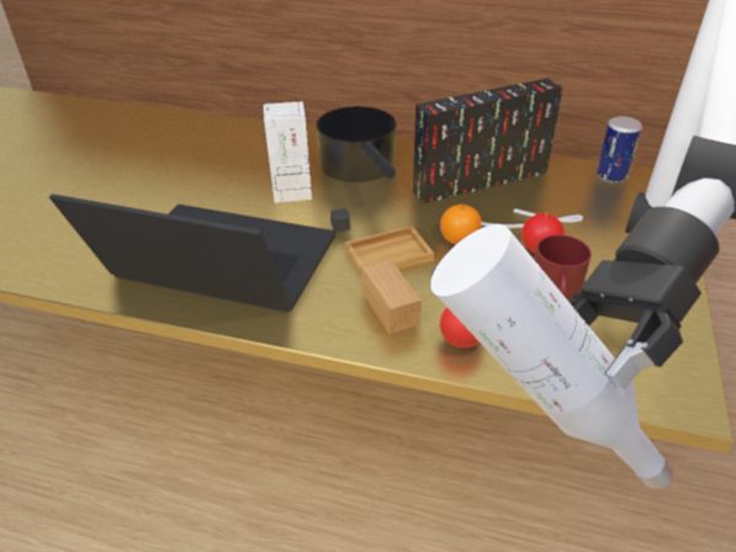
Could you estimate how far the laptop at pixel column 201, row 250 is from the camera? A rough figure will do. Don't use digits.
ninety-six centimetres
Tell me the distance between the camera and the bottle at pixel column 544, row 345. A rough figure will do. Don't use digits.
fifty centimetres
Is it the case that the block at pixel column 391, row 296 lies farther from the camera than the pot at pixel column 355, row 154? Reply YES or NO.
NO
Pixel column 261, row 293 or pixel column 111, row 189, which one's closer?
pixel column 261, row 293
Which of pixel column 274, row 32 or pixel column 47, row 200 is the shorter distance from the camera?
pixel column 47, row 200
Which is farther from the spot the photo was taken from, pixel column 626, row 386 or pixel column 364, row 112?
pixel column 364, row 112
